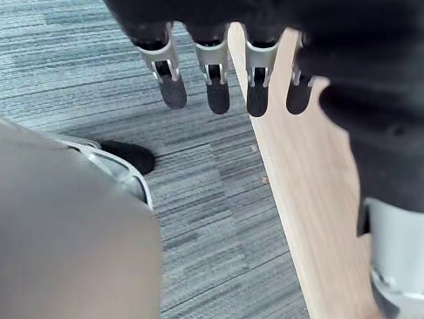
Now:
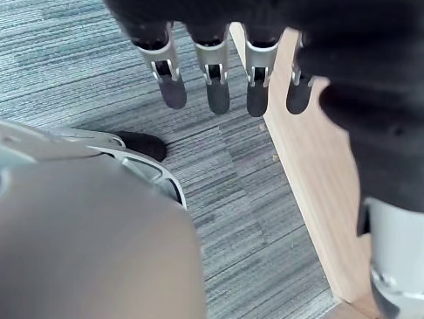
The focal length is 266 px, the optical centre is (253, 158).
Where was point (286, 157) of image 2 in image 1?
[275, 178]
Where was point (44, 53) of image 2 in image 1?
[41, 57]
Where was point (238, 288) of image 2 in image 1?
[214, 314]
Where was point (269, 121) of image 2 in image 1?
[261, 141]
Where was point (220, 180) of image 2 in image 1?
[206, 198]
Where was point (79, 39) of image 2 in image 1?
[79, 46]
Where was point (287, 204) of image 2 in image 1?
[273, 228]
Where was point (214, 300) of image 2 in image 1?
out of view
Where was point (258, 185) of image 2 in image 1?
[245, 206]
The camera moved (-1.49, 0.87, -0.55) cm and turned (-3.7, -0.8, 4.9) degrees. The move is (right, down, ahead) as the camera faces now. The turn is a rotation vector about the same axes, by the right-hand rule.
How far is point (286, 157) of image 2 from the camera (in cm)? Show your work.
Same point in image 1: (275, 178)
Lens distortion: small
Without the rotation = (275, 178) rotated by (3.7, 0.8, -4.9) degrees = (280, 159)
Disparity in x = 280 - 286 = -6 px, too small to triangulate
Depth by eye ~ 65.0 cm
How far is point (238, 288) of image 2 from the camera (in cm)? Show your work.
Same point in image 1: (214, 314)
Lens distortion: small
Without the rotation = (214, 314) rotated by (3.7, 0.8, -4.9) degrees = (231, 294)
Disparity in x = 231 - 238 = -7 px, too small to triangulate
Depth by eye ~ 62.7 cm
